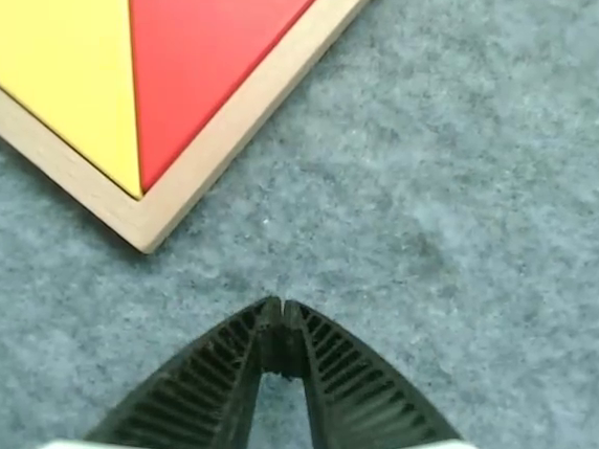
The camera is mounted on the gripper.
> What is the depth value of the point at column 551, row 32? Give it in centimetres. Return JSON.
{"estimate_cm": 14.4}
> How far does the square wooden tray at column 238, row 115 lie from the point of view of this shot? Give it in centimetres. Return JSON.
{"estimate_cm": 13.0}
> Judging from the image, how far is the point at column 374, row 274 from the square wooden tray at column 238, row 115? Give it in centimetres. Return JSON.
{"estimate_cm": 5.8}
> Guess how far the point at column 14, row 220 is from the lens. Give it in centimetres. Return JSON.
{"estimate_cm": 13.4}
> how far away is the point at column 53, row 195 from the camera in this shot
Give it in centimetres. Return JSON.
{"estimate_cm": 13.5}
> Compute the depth of the point at column 374, row 274 in camera coordinates. Give it in centimetres. Return JSON.
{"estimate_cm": 13.4}
